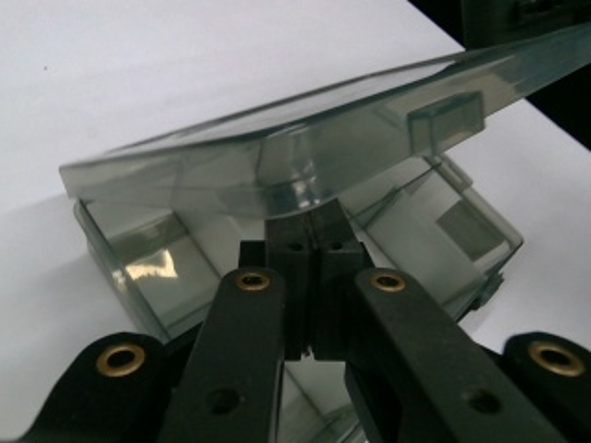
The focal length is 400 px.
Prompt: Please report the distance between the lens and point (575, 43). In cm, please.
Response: 12.4

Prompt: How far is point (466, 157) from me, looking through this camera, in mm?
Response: 344

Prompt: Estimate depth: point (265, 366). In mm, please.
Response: 55

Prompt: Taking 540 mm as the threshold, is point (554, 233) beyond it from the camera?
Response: No.

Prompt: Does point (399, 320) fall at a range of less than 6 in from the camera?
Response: Yes.

